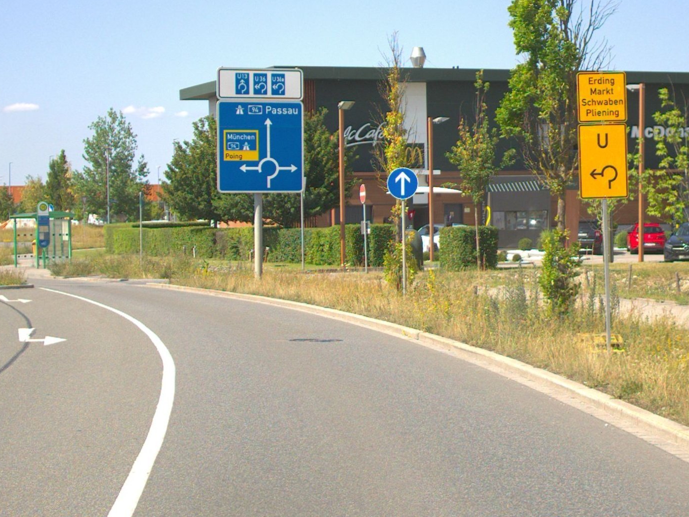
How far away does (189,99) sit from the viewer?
159 feet

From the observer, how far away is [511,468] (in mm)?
11245

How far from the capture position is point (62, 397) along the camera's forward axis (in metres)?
15.9

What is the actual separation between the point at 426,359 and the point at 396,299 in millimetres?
9701

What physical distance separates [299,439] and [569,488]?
9.67 feet

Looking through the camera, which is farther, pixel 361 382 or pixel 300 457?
pixel 361 382

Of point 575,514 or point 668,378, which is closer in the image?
point 575,514

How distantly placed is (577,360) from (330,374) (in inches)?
107

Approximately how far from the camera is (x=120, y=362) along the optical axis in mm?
20214

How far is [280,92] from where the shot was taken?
48.9 metres

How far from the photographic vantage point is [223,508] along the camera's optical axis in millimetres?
9483

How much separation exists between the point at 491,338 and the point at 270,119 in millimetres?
27500

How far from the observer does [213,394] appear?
16.2 m

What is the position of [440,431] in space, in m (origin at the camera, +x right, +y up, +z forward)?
(0.74, -1.34, 13.32)

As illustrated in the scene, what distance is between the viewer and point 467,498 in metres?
9.89

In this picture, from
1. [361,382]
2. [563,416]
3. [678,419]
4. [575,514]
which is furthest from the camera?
[361,382]

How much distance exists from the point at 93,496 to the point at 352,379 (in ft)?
26.9

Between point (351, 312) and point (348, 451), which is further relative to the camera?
point (351, 312)

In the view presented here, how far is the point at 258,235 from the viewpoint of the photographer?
245 ft

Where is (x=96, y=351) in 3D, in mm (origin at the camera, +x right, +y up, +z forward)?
(-3177, -1184, 22047)

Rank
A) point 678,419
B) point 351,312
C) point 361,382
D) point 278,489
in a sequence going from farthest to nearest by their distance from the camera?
point 351,312
point 361,382
point 678,419
point 278,489

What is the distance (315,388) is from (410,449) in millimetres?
4821

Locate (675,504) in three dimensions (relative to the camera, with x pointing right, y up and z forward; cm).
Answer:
(188, -138, 970)
